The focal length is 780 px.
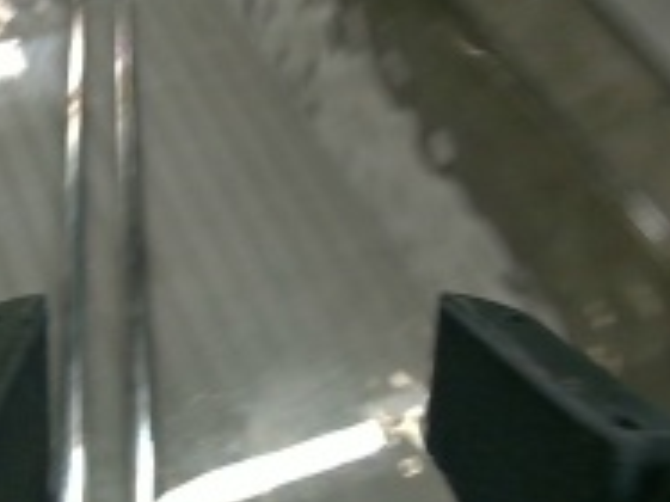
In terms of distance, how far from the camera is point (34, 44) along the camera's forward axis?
0.254 meters

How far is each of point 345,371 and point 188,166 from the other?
0.080m

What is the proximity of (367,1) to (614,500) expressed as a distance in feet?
0.745

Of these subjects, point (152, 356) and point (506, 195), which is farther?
point (506, 195)

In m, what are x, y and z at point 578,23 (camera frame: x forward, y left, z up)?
(0.324, -0.090, 0.086)

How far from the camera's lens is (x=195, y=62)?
266 mm

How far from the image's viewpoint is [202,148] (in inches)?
9.62

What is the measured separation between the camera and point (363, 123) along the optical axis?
0.256 meters

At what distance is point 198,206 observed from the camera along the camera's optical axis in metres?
0.231

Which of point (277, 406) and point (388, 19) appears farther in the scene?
point (388, 19)

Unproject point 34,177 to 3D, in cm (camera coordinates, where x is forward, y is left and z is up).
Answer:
(22.3, 9.0, 2.2)

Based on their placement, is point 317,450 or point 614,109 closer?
point 317,450

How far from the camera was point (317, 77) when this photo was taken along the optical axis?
0.857ft

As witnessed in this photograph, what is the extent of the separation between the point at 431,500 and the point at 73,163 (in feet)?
0.455

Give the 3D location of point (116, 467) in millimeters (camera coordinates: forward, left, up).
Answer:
(180, 53, -53)

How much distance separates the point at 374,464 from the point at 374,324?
41mm

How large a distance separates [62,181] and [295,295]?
0.077 m

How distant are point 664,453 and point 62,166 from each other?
0.193m

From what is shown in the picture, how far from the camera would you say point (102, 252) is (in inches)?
8.40

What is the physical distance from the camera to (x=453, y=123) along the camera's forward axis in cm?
26.6

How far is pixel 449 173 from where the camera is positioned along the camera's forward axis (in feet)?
0.830

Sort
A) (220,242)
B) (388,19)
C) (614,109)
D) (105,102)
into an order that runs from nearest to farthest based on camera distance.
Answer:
1. (220,242)
2. (105,102)
3. (388,19)
4. (614,109)

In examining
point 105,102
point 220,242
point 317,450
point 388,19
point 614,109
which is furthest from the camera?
point 614,109
